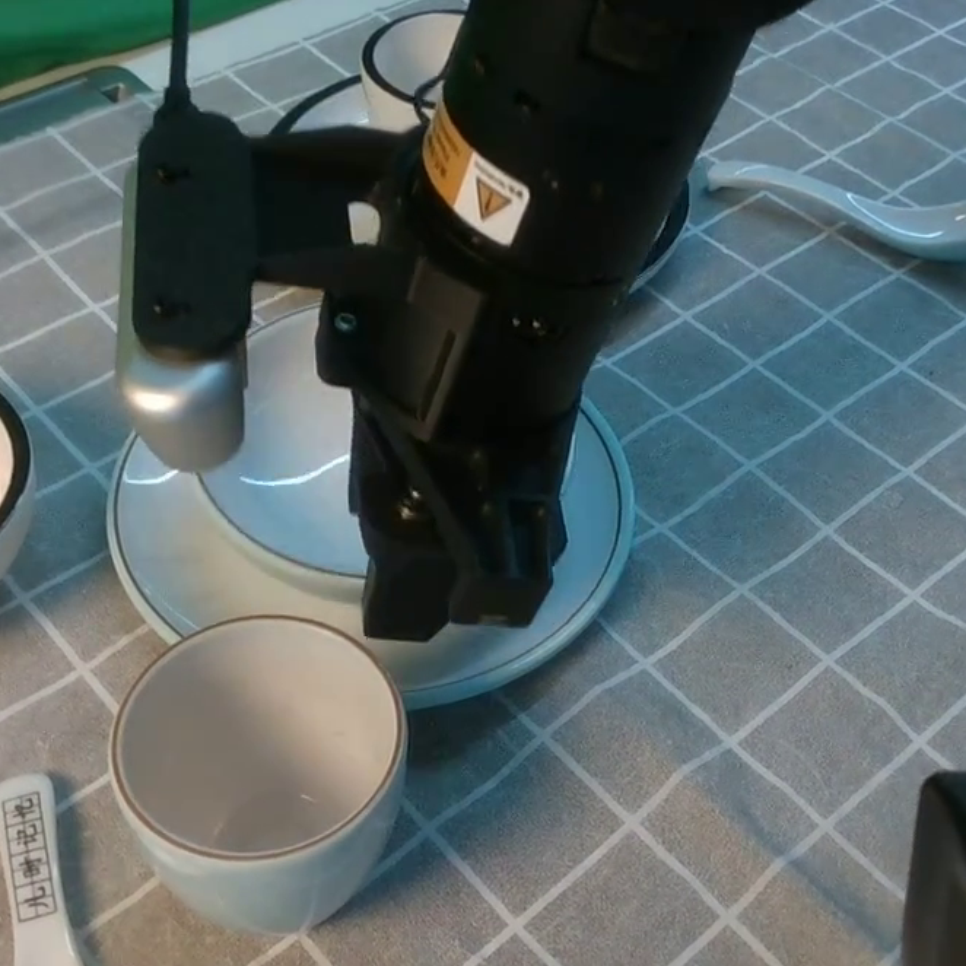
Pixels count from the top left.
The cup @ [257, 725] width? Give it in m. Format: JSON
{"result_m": 0.070}
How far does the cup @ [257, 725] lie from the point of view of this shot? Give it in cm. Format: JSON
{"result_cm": 35.9}
